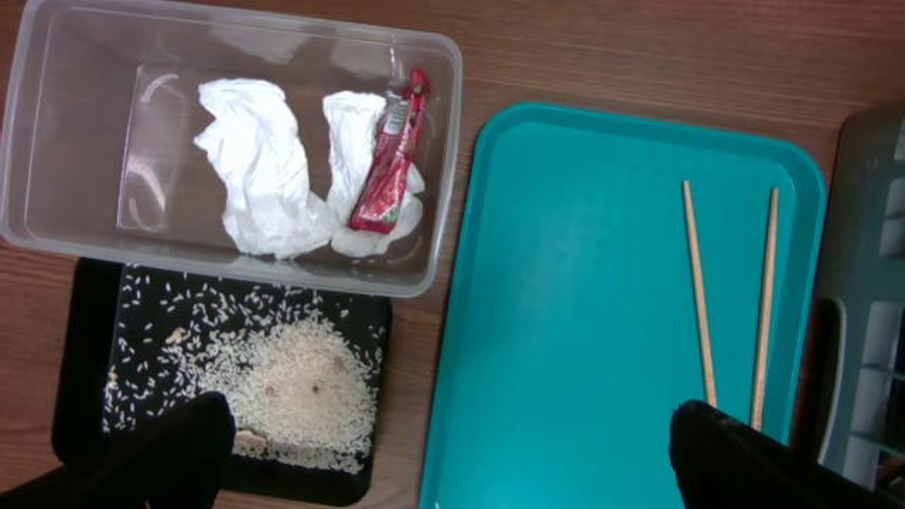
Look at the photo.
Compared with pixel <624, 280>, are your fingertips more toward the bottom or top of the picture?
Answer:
The fingertips are closer to the bottom edge than pixel <624, 280>.
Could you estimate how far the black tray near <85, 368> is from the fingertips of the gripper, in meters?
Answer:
It's 0.438 meters.
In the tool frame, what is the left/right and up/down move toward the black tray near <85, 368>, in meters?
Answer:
Move the gripper 0.318 meters to the left and 0.187 meters down.
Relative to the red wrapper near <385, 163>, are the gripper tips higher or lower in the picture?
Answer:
The gripper tips are lower in the picture.
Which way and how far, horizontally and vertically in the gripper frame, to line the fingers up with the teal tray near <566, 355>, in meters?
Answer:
In the gripper frame, pointing the fingers straight at the teal tray near <566, 355> calls for a shift of 0.099 meters to the right and 0.184 meters down.
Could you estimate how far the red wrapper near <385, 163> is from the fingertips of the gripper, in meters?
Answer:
It's 0.298 meters.
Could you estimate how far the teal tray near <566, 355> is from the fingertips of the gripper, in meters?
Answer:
It's 0.328 meters.
